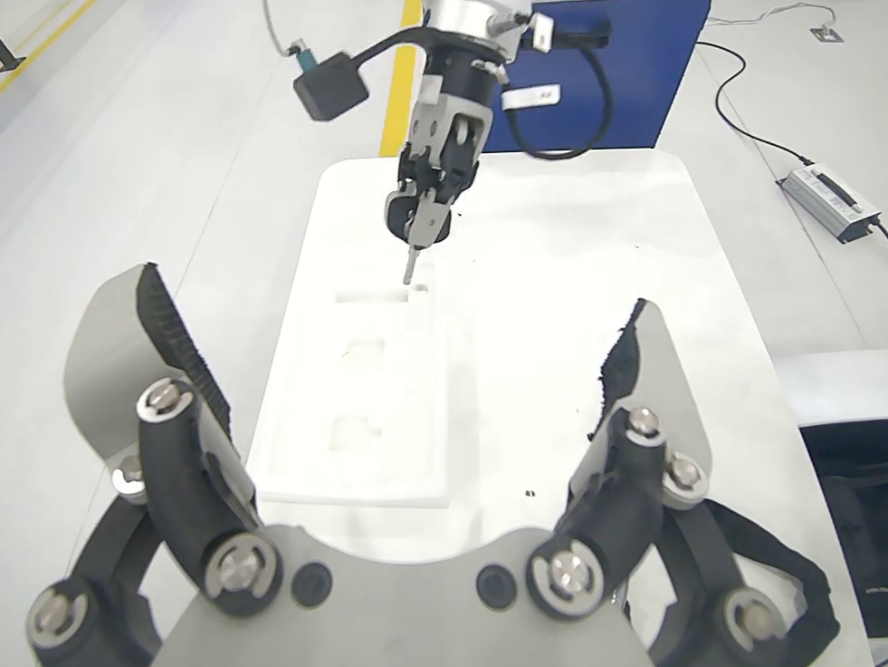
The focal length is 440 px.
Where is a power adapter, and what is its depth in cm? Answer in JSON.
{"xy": [845, 214], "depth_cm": 123.1}
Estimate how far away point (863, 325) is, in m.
1.101
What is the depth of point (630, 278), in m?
0.570
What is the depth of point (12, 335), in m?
1.365
